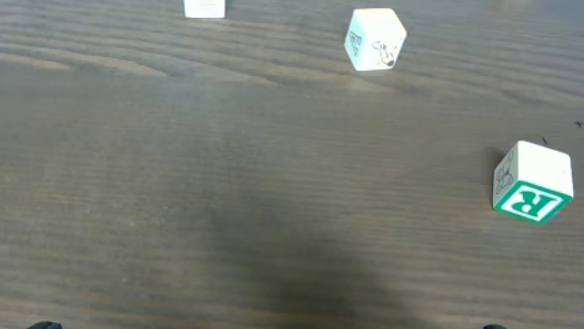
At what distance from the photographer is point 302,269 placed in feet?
0.719

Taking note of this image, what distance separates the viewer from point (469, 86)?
1.090 feet

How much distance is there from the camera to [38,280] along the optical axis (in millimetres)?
194

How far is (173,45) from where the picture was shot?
31.2cm

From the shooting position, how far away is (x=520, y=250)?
246mm

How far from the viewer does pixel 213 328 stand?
0.194 metres

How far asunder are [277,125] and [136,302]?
0.135 m

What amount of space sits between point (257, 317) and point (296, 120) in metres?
0.130

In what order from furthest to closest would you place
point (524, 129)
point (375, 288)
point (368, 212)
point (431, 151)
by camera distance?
point (524, 129) → point (431, 151) → point (368, 212) → point (375, 288)

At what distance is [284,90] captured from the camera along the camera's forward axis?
29.9cm

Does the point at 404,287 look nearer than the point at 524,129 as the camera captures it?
Yes

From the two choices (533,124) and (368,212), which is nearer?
(368,212)

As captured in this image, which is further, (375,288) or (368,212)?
(368,212)

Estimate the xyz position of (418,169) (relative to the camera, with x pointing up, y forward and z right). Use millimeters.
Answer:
(-3, 274, 77)

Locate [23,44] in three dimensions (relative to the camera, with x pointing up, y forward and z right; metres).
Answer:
(0.082, 0.292, -0.182)

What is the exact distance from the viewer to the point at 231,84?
296 mm

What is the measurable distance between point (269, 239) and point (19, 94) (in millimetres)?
179

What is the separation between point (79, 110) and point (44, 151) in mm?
35

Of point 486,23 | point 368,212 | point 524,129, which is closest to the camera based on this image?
point 368,212

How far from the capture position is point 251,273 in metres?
0.213

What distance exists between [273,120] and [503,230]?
0.149 m

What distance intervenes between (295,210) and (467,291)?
0.098 meters

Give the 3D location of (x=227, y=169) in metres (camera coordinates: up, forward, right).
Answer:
(-0.003, 0.251, -0.037)
